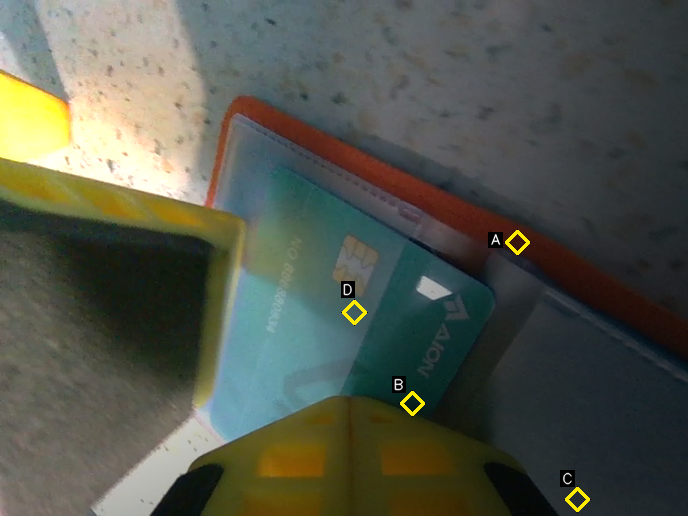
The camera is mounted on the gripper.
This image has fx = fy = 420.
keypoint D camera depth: 87 mm
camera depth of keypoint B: 85 mm
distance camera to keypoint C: 73 mm
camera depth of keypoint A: 72 mm
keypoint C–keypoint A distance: 47 mm
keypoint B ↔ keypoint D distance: 22 mm
